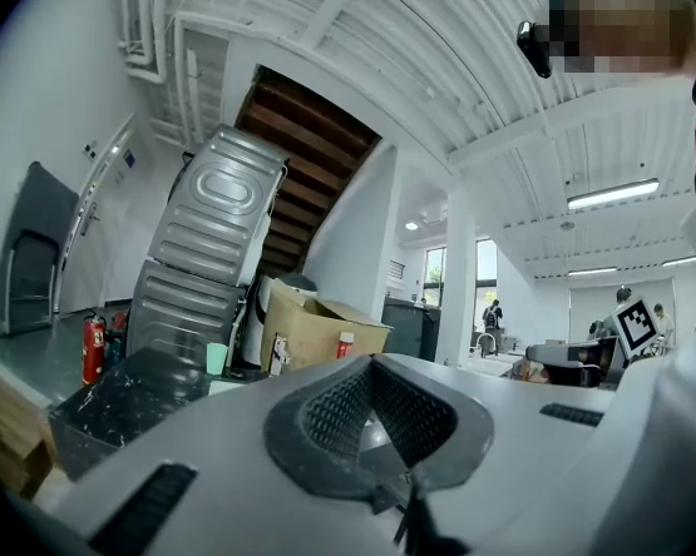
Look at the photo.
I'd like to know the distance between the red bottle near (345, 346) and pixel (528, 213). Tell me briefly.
3.37 metres
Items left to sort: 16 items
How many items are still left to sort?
There are 16 items left to sort.
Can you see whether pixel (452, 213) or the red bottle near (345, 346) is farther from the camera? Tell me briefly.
Pixel (452, 213) is deeper.
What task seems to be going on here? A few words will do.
Unclear; the gripper holds nothing
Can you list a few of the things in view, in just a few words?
Staircase, door, fire extinguisher, green cup, ceiling lights
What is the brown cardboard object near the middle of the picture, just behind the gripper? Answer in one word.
Box
